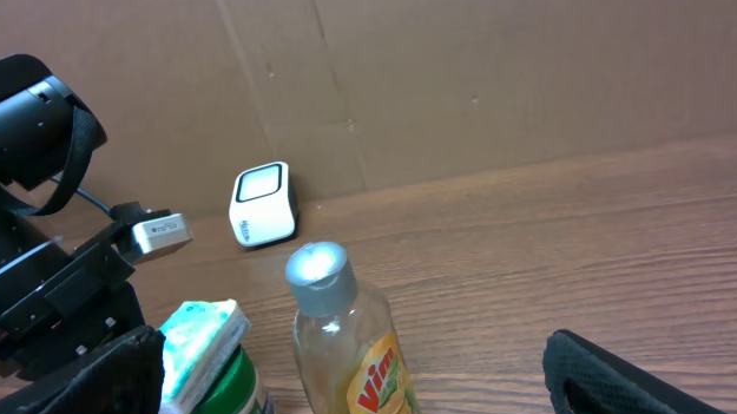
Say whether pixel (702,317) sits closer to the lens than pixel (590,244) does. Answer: Yep.
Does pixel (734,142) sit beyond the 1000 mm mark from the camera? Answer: Nope.
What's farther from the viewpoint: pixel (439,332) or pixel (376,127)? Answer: Pixel (376,127) is farther.
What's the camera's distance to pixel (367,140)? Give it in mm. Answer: Depth: 613 mm.
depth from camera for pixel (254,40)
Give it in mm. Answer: 571 mm.
